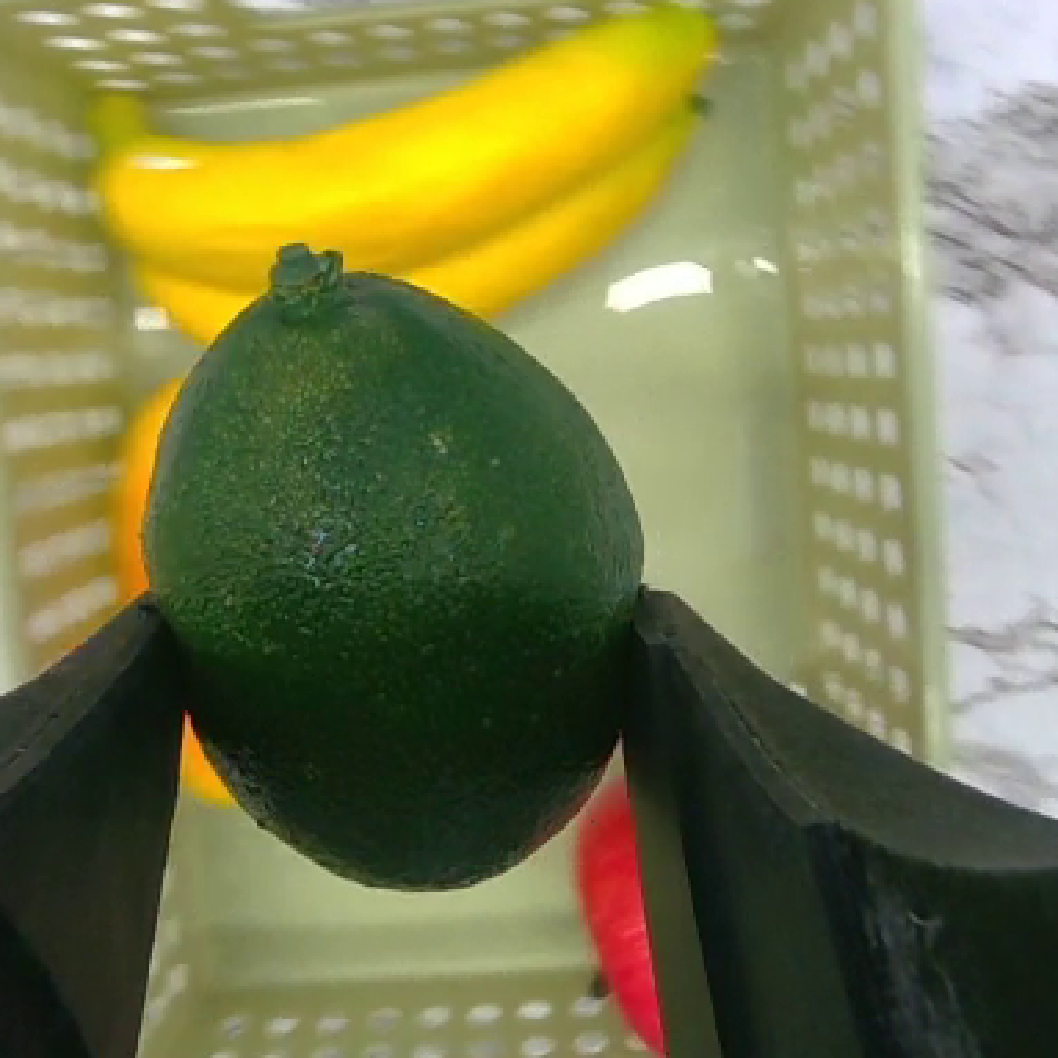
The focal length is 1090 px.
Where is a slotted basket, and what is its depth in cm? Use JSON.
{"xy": [744, 354], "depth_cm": 30.8}
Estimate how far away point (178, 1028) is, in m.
0.31
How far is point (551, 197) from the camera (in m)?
0.26
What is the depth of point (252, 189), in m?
0.24
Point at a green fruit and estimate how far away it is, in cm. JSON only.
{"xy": [393, 534], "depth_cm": 11.4}
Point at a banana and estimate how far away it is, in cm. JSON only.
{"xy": [393, 189], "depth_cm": 24.2}
